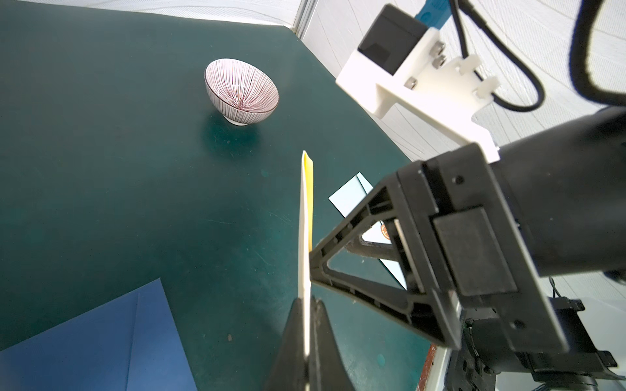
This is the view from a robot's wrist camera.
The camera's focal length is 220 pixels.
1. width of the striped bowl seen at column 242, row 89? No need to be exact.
The striped bowl seen at column 242, row 89: about 11 cm.
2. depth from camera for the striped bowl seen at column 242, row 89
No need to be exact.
The camera is 38 cm from the striped bowl seen at column 242, row 89.
